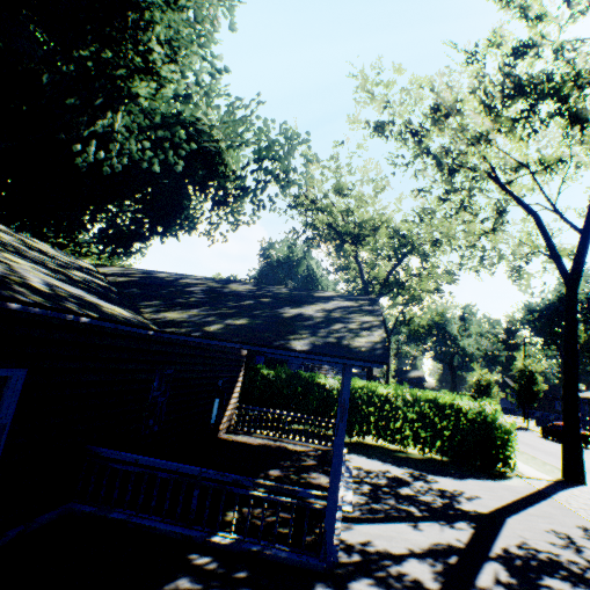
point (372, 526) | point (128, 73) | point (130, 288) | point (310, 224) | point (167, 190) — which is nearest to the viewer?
point (372, 526)

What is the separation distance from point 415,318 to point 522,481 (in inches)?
1534

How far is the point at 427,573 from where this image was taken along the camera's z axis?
7071mm

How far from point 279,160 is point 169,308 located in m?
13.4

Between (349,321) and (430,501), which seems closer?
(349,321)

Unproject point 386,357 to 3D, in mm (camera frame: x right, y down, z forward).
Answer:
(1644, 1102, 6665)

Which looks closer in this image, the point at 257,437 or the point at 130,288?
the point at 130,288

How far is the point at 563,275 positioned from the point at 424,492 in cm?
1324

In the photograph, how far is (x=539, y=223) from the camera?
19.3 m

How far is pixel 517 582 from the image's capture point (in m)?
7.19

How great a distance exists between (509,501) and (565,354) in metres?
8.81

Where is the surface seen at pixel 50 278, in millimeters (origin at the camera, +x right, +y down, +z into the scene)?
(-4133, -293, 6393)

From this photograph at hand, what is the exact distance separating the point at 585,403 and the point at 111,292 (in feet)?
300

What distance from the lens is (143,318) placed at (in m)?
7.48

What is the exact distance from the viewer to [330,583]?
6.31m

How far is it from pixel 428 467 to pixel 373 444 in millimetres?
3730

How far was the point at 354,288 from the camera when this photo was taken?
48210 mm

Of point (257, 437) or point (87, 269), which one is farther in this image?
point (257, 437)

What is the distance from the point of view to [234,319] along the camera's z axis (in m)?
8.30

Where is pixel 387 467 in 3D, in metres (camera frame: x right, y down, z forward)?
(3.59, 6.60, 14.63)

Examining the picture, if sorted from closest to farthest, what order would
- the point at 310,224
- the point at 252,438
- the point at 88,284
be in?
the point at 88,284
the point at 252,438
the point at 310,224

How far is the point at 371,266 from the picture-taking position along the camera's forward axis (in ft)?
146

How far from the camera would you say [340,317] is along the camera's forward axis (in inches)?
366
